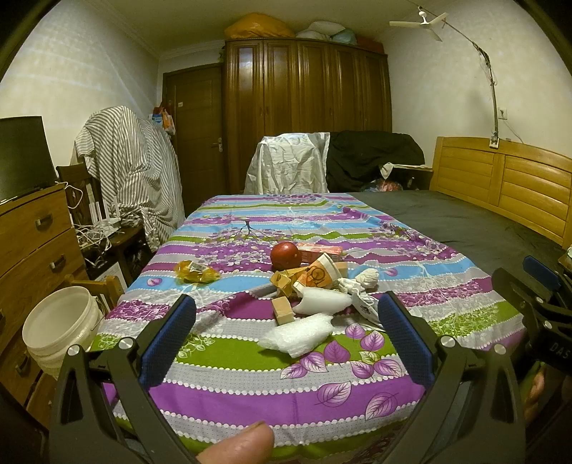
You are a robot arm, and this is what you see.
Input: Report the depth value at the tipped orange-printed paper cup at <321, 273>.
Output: 37.8 cm
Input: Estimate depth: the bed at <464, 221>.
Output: 87.4 cm
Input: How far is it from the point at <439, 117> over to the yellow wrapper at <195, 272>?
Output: 219.4 cm
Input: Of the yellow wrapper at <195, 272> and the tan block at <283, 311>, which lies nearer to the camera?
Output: The tan block
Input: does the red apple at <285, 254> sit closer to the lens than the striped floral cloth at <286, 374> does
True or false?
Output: False
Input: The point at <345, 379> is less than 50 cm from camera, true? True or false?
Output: True
